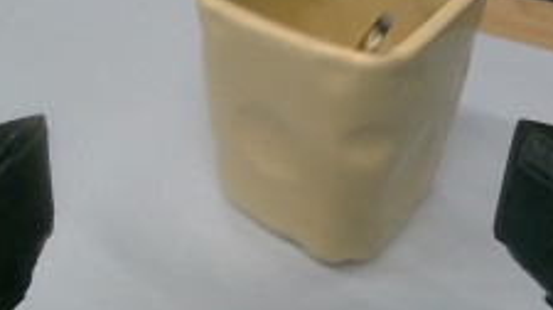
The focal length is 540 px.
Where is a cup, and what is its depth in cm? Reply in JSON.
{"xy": [340, 94], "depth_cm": 15.9}
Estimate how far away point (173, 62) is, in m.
0.347
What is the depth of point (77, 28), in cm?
38.5
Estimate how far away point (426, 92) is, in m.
0.175
